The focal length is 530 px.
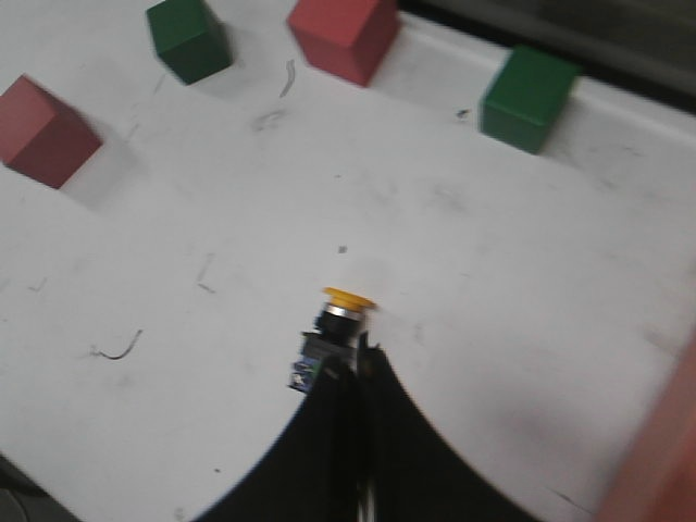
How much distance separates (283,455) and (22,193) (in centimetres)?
51.9

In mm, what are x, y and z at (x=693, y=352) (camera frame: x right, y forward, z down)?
(202, 313, 61)

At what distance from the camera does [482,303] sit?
0.387m

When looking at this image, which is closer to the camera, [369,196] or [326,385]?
[326,385]

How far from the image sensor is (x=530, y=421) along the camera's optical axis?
36.5 cm

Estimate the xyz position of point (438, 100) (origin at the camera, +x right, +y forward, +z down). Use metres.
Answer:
(0.075, 0.425, -0.117)

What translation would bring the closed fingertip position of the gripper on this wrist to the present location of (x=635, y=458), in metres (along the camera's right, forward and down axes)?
(0.168, 0.201, 0.091)

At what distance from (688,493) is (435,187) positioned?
0.254m

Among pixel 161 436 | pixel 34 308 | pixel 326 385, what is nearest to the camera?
pixel 326 385

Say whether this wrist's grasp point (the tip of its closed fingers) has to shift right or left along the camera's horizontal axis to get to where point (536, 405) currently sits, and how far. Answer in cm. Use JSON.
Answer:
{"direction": "right", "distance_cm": 12.7}

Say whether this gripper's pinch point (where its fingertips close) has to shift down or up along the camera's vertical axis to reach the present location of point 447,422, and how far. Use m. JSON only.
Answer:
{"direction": "down", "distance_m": 0.090}

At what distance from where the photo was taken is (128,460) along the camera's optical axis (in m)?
0.420

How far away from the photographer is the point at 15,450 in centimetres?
44.3

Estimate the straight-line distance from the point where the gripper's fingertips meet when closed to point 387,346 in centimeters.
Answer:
28.5

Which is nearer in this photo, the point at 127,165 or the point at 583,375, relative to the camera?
the point at 583,375

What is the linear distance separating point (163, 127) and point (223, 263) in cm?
14.1

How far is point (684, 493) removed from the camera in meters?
0.326

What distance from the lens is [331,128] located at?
442 millimetres

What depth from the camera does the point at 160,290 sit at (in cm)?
44.5

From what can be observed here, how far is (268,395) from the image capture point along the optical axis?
409 millimetres

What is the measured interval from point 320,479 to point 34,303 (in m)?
0.480

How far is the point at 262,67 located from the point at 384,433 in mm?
436

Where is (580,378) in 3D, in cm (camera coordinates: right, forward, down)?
(15.8, 36.2, 8.8)

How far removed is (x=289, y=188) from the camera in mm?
440

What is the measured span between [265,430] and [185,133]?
0.260 metres

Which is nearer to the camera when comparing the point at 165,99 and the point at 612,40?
the point at 612,40

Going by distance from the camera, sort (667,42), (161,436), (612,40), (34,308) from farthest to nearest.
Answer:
1. (34,308)
2. (161,436)
3. (612,40)
4. (667,42)
